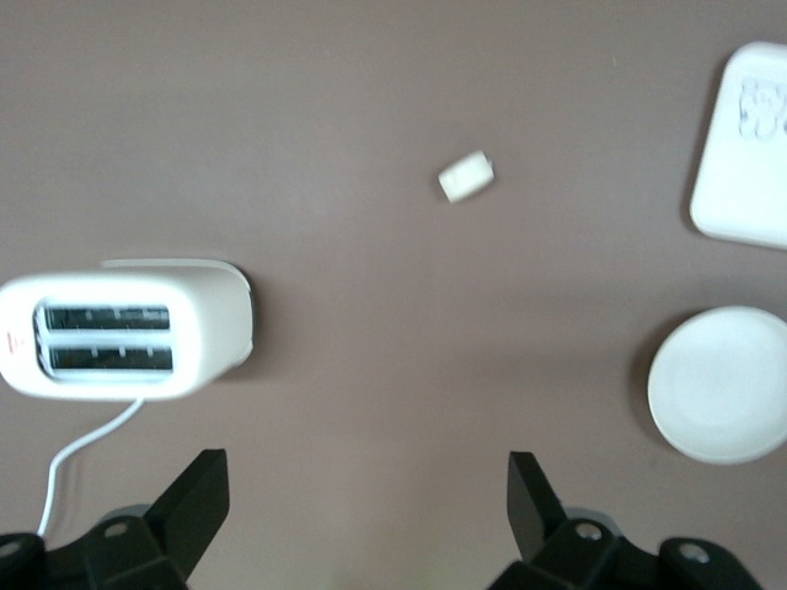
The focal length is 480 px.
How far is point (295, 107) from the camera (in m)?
0.587
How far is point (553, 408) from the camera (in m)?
0.629
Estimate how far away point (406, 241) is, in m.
0.606
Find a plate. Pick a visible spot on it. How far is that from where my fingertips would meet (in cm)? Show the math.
Where the fingertips would meet: at (367, 480), depth ≈ 16.4 cm
Plate: at (717, 381), depth ≈ 61.1 cm
Ahead = object depth - fingertip depth = 61.1 - 16.4 = 44.7 cm
Right of the fingertips ≈ 42.5 cm
Down from the fingertips ≈ 4.3 cm
Straight-line distance = sqrt(ahead^2 + right^2 + down^2) = sqrt(44.7^2 + 42.5^2 + 4.3^2) = 61.8 cm
